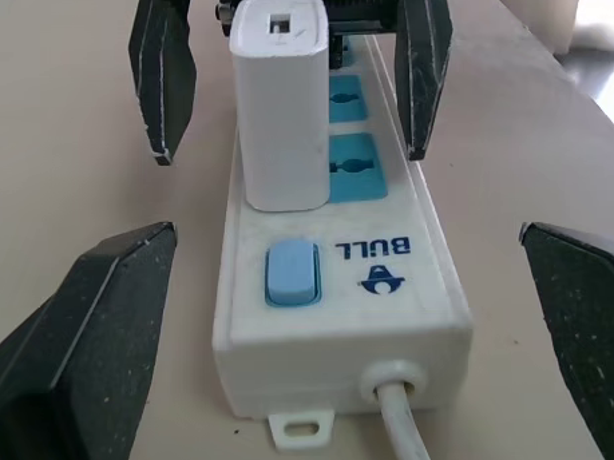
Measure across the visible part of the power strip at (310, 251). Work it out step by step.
Actual span ≈ 6.0 cm
Endpoints: (218, 282), (434, 210)
Span in pixels = √((434 - 218)² + (282 - 210)²) = 228 px
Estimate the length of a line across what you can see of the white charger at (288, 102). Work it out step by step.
Actual span ≈ 2.3 cm
Endpoints: (237, 102), (328, 102)
Span in pixels = 328 - 237 = 91 px
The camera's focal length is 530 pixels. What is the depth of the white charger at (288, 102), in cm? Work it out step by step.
Depth = focal length × actual span / span in pixels = 530 × 2.3 / 91 = 13.4 cm
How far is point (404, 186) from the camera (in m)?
0.150
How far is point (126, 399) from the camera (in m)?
0.075
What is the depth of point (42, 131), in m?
0.255
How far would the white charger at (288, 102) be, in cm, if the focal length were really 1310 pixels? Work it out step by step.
Depth = focal length × actual span / span in pixels = 1310 × 2.3 / 91 = 33.1 cm
